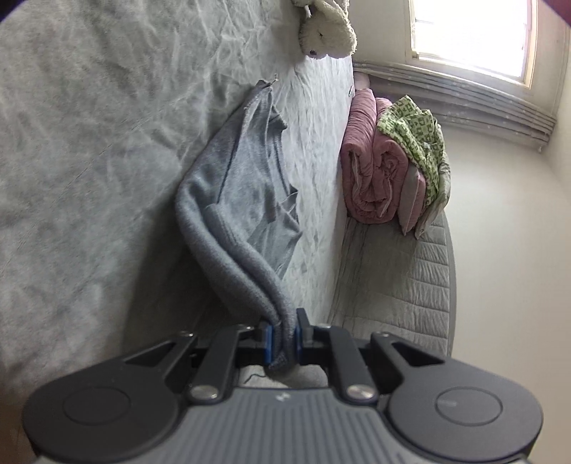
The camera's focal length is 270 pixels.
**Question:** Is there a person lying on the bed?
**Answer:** No, nobody is there.

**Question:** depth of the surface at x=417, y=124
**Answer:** 111.8 cm.

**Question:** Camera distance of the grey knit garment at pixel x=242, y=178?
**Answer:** 27.9 cm.

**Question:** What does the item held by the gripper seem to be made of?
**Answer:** It seems to be made of soft fabric.

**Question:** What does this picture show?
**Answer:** A gripper is holding part of a grey garment on a bed with a grey cover, with folded bedding and a pale plush toy near the far side.

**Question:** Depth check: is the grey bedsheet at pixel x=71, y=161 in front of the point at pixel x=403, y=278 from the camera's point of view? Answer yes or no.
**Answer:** Yes.

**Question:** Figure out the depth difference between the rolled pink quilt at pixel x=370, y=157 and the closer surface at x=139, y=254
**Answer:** 89.6 cm.

